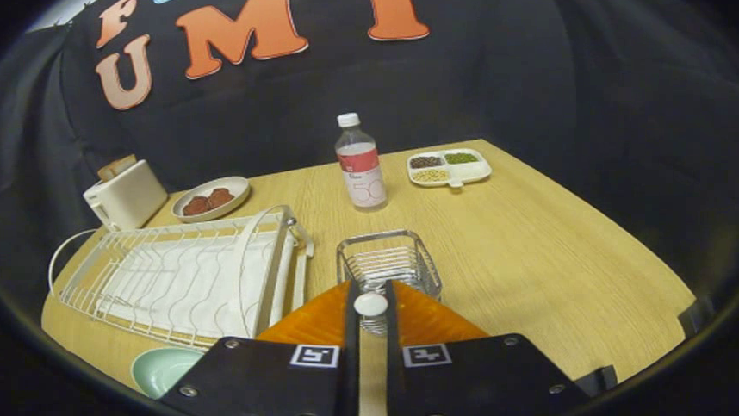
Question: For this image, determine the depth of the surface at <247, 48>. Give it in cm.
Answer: 58.0 centimetres

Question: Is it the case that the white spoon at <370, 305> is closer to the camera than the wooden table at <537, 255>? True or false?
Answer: true

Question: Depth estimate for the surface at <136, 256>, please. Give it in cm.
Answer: 41.0 centimetres

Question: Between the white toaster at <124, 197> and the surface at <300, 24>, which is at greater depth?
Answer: the surface at <300, 24>

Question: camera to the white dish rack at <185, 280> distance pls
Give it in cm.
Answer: 34.4 centimetres

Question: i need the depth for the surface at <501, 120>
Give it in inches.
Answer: 29.5 inches

